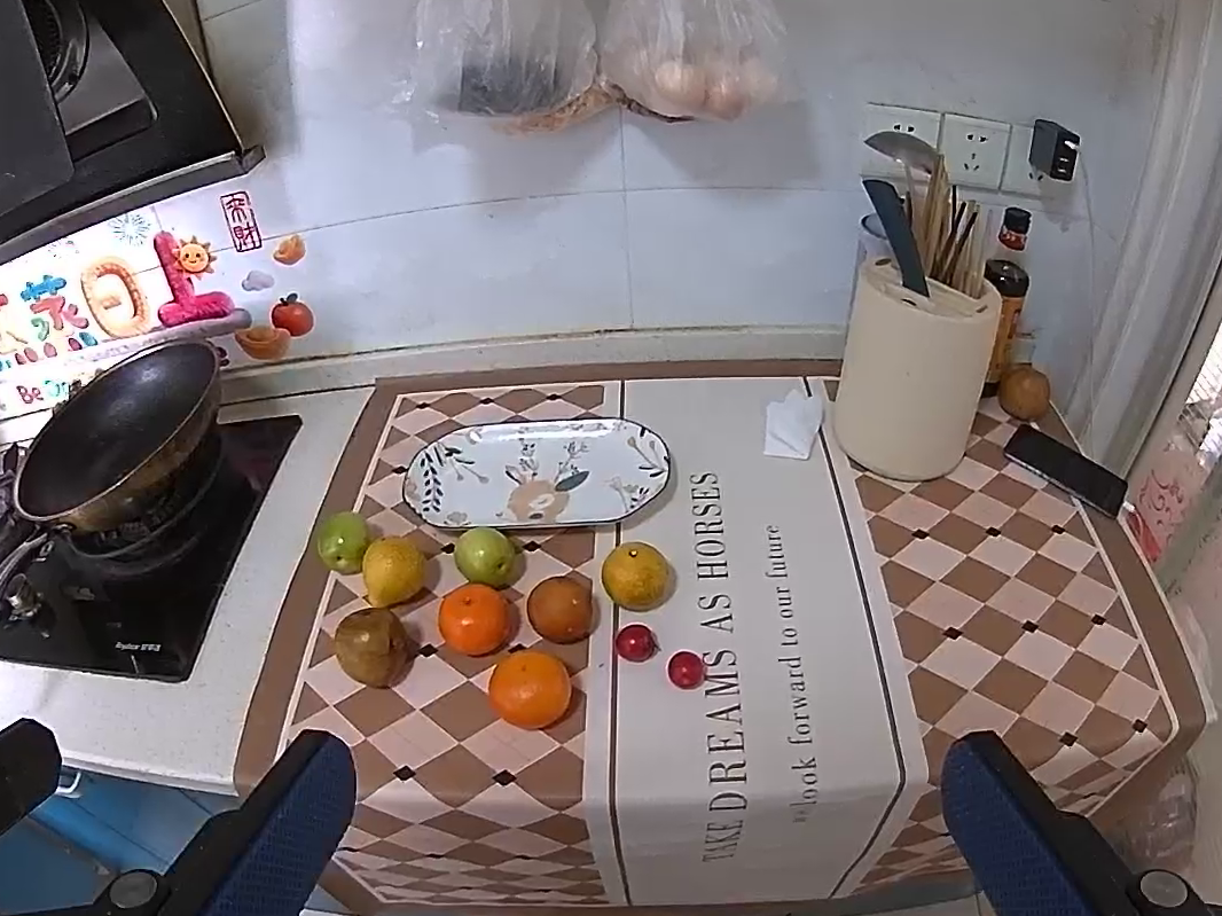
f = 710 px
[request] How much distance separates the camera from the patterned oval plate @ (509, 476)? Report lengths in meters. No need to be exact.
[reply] 0.73 meters.
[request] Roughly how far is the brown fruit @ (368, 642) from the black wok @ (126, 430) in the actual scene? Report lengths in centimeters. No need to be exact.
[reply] 52 centimeters.
